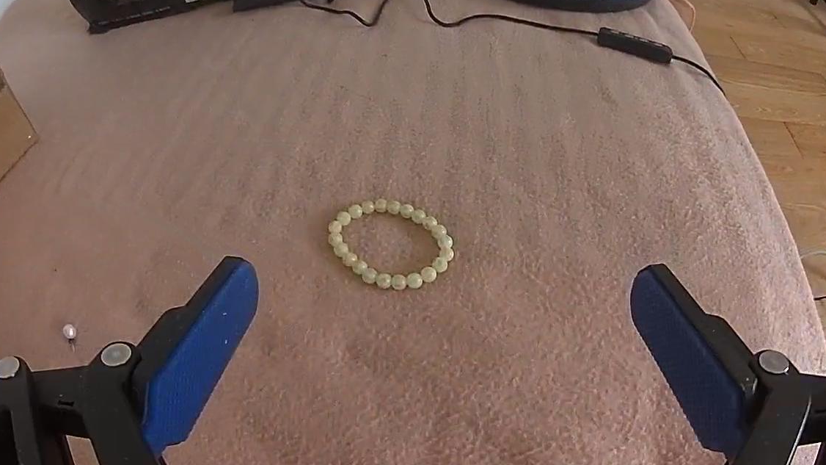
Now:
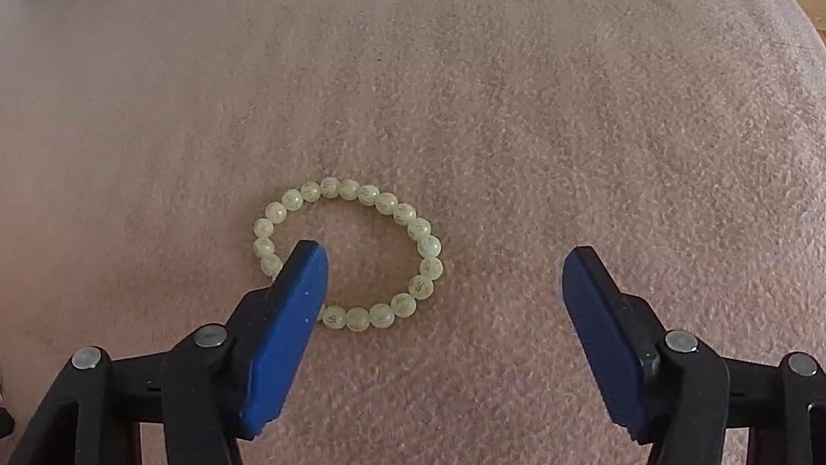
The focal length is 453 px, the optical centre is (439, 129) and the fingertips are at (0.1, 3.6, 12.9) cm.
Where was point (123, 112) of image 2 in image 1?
[212, 143]
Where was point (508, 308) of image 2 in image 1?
[493, 281]
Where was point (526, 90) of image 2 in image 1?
[509, 155]
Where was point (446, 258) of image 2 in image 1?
[455, 249]
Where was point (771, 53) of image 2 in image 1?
[689, 134]
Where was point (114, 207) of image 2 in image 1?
[209, 208]
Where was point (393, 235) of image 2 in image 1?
[421, 235]
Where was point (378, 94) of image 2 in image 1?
[412, 151]
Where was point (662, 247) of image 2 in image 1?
[593, 251]
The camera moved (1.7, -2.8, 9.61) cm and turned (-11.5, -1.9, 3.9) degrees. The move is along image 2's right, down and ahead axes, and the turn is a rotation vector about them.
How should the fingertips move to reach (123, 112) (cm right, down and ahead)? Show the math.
In image 1: (212, 143)
Lens distortion: too large to triangulate
Depth by eye ≈ 19.7 cm
Right of the camera ≈ -16.7 cm
Down from the camera ≈ -0.9 cm
Offset = (right, down, depth) - fingertips = (-16.7, -0.9, 19.7) - (0.1, 3.6, 12.9) = (-16.8, -4.5, 6.8) cm
Between the fingers? no
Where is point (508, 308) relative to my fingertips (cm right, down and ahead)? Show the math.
In image 1: (493, 281)
Lens distortion: small
With the camera's turn undone = (493, 281) rotated by (11.5, 1.9, -3.9) degrees = (512, 181)
Disparity in y = 181 - 308 = -127 px
Pixels from centre = 181 - 129 = 52 px
Depth = (focal length · move down - pixels from centre · move ahead) / disparity = (453 · (-2.8) - 52 · 9.61) / (-127) = (-1268.4 - 499.72) / (-127) = -1768.12 / (-127) = 13.9 cm
Right of the camera ≈ 2.3 cm
Down from the camera ≈ 5.9 cm
Offset = (right, down, depth) - fingertips = (2.3, 5.9, 13.9) - (0.1, 3.6, 12.9) = (2.2, 2.3, 1.0) cm
Between the fingers? no
